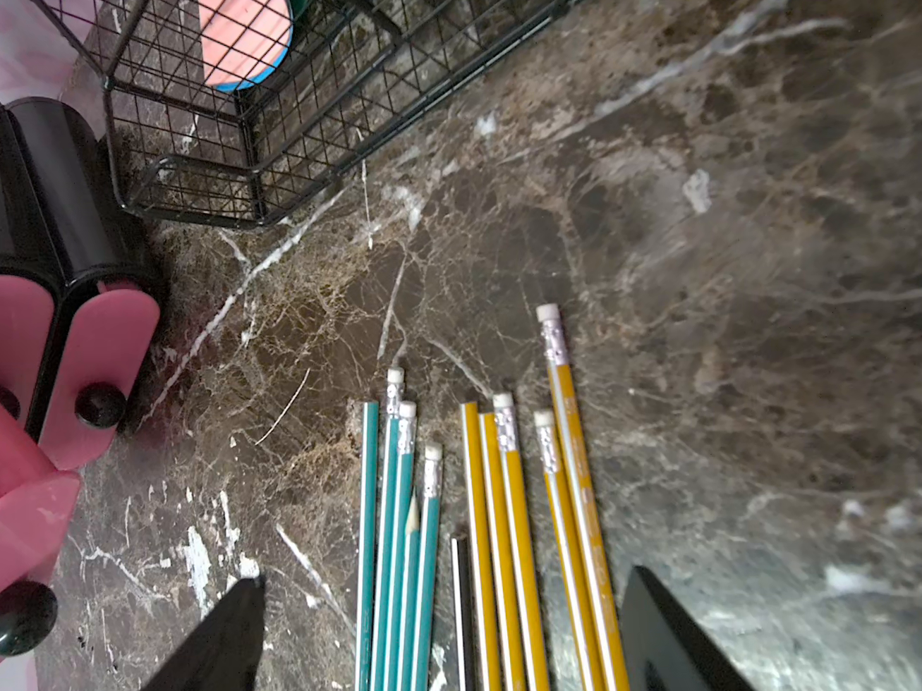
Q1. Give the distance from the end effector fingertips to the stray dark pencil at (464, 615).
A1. Around 107 millimeters, I'd say.

